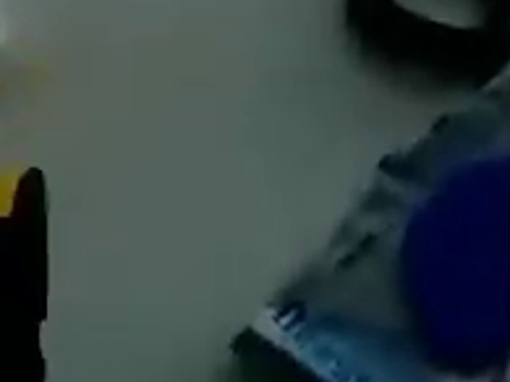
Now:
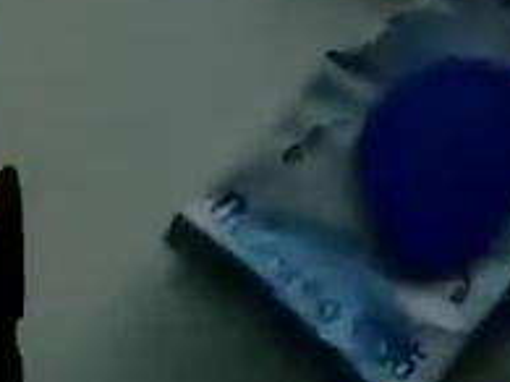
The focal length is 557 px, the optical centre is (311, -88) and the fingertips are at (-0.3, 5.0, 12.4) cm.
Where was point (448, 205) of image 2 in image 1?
[487, 301]
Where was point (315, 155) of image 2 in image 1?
[367, 262]
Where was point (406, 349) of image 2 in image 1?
out of view
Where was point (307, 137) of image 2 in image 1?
[360, 245]
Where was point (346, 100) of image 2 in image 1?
[394, 206]
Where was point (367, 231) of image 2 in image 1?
[415, 329]
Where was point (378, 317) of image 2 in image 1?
out of view
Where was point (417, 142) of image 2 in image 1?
[459, 242]
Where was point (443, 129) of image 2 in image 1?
[483, 229]
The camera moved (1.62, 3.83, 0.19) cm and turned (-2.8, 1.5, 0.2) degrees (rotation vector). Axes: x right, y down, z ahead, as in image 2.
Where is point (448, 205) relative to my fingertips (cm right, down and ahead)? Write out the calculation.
Same point in image 1: (487, 301)
Lens distortion: too large to triangulate
Depth by eye ≈ 18.5 cm
Right of the camera ≈ 5.2 cm
Down from the camera ≈ 11.1 cm
From the fingertips = (right, down, depth) - fingertips = (5.2, 11.1, 18.5) - (-0.3, 5.0, 12.4) = (5.5, 6.1, 6.1) cm
Is that point where the fingertips would close? no
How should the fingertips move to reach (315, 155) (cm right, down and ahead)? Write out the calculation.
Same point in image 1: (367, 262)
Lens distortion: too large to triangulate
Depth by eye ≈ 19.1 cm
Right of the camera ≈ 0.1 cm
Down from the camera ≈ 8.9 cm
From the fingertips = (right, down, depth) - fingertips = (0.1, 8.9, 19.1) - (-0.3, 5.0, 12.4) = (0.4, 3.9, 6.7) cm
Is that point where the fingertips would close? no
